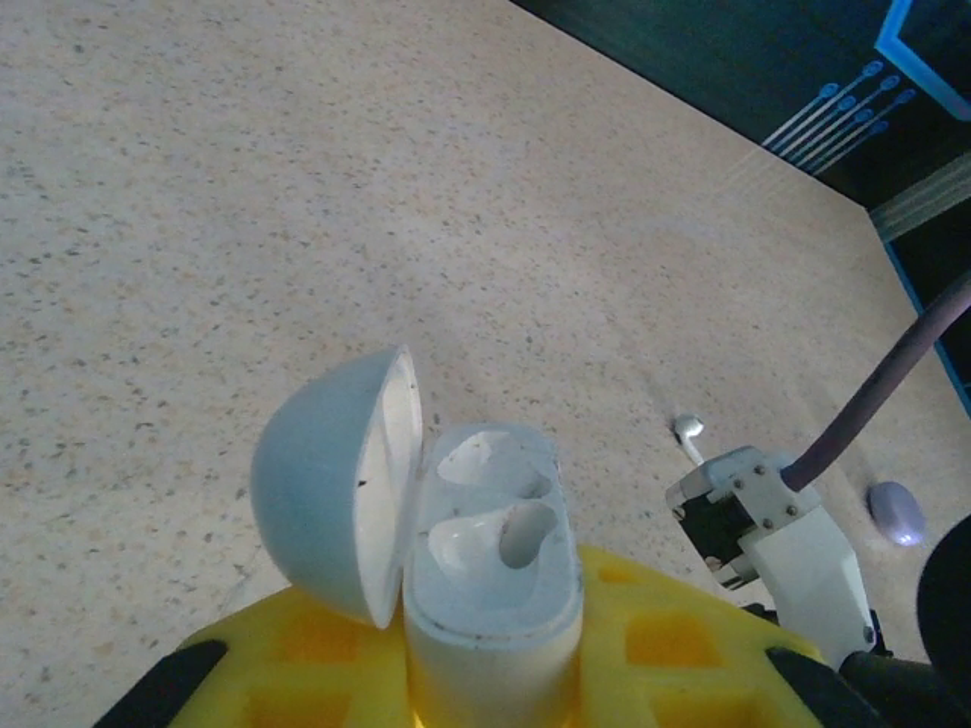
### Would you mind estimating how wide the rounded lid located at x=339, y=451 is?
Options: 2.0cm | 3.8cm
2.0cm

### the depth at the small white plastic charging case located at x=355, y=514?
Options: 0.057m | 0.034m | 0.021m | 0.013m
0.057m

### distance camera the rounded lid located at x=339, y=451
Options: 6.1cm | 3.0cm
6.1cm

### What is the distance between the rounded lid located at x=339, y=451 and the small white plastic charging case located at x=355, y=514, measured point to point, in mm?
8mm

